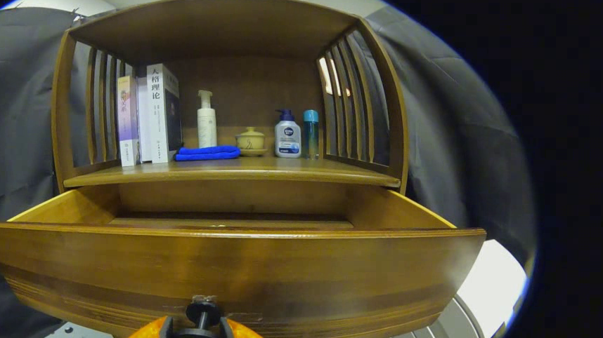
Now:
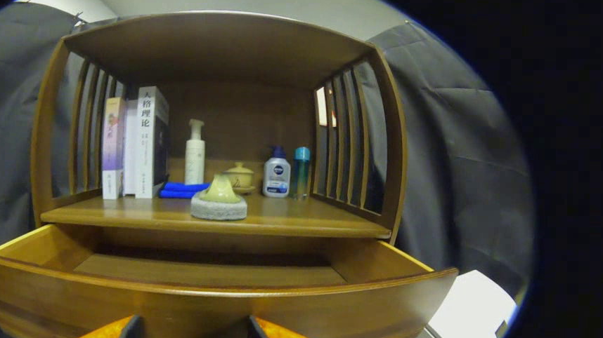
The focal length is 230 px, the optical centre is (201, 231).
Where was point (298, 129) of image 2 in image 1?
[305, 96]
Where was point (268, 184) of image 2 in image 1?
[279, 145]
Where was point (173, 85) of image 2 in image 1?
[179, 63]
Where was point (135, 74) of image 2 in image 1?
[142, 56]
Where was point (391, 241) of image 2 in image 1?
[402, 191]
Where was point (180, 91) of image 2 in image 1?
[187, 67]
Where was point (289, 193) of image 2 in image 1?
[302, 154]
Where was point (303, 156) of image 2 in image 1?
[311, 118]
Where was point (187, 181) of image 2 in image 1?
[201, 145]
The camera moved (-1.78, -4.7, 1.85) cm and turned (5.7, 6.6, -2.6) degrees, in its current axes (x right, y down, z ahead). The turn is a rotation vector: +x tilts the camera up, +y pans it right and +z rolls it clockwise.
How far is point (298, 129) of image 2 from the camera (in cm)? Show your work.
Same point in image 1: (305, 96)
Lens distortion: too large to triangulate
Depth by eye ≈ 53.4 cm
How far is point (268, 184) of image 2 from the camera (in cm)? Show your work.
Same point in image 1: (279, 145)
Lens distortion: too large to triangulate
Depth by eye ≈ 51.0 cm
